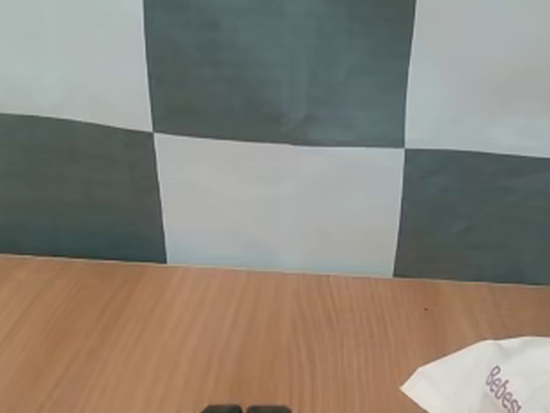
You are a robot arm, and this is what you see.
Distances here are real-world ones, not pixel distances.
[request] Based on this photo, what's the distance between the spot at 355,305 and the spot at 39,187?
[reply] roughly 21.5 centimetres
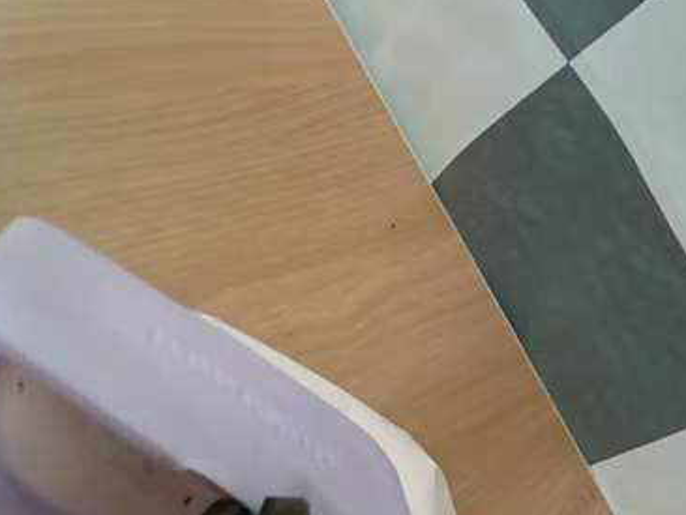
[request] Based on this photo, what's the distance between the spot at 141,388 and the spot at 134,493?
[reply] roughly 2.0 centimetres
